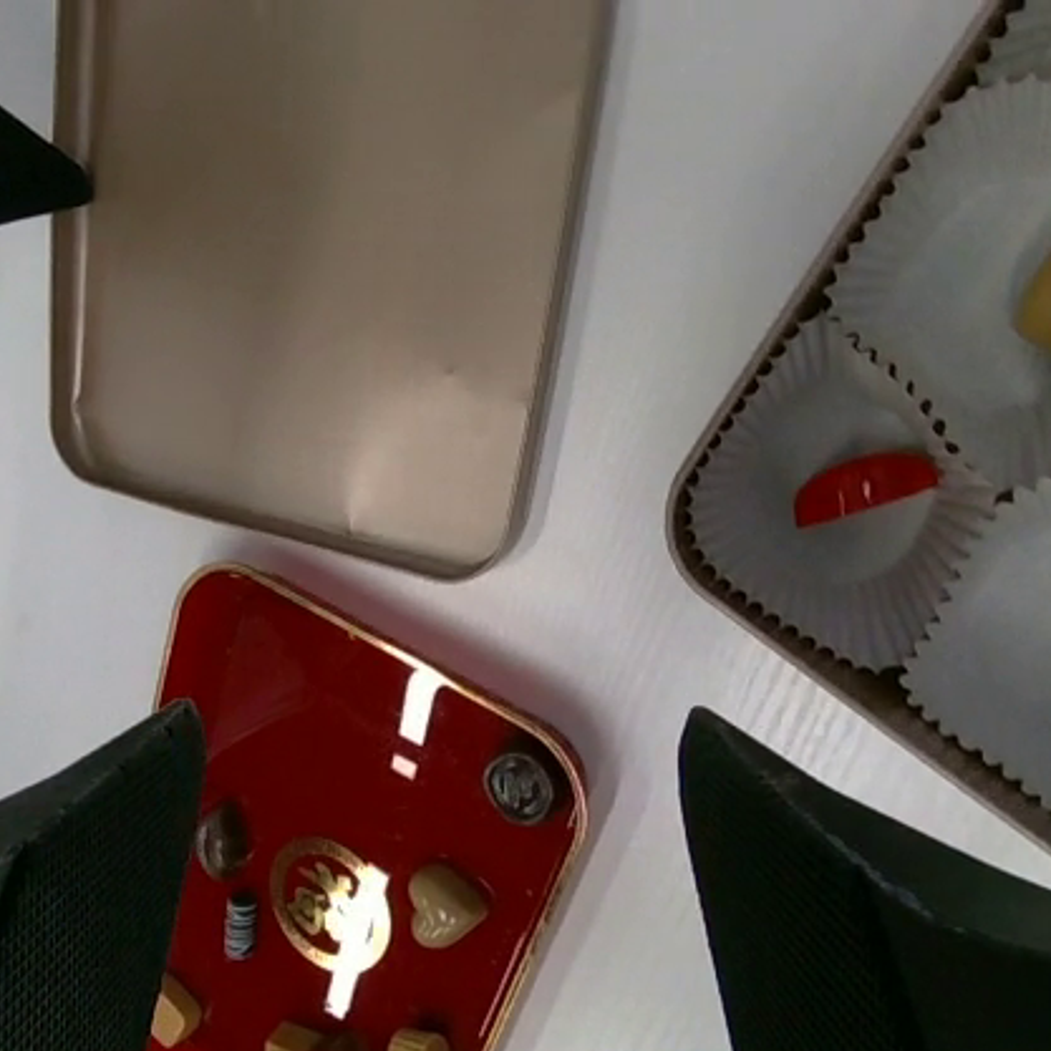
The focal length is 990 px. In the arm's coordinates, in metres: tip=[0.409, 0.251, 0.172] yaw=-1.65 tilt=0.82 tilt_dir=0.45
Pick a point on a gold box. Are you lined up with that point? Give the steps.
Gold box: at (681, 517)
Going straight down, the gripper lands at: (701, 581)
Error right in the image ≈ 0.007 m, after correcting for the viewing angle (in raw pixels, the point is left of the landing spot)
Error up in the image ≈ 0.023 m
Image right, in the arm's axes = (cos(yaw), sin(yaw)) = (cos(-1.65), sin(-1.65)) = (-0.079, -0.997)
Image up, in the arm's axes = (-sin(yaw), cos(yaw)) = (0.997, -0.079)
Move = error right · image right + error up · image up = 0.007 · (-0.079, -0.997) + 0.023 · (0.997, -0.079) = (0.022, -0.009) m
Goal = tip + move = (0.409, 0.251) + (0.022, -0.009) = (0.431, 0.242) m
Length of the move = √(0.022² + (-0.009)²) = 0.024 m
Lined up (within 0.02 m)? 0.024 ≥ 0.02, so no
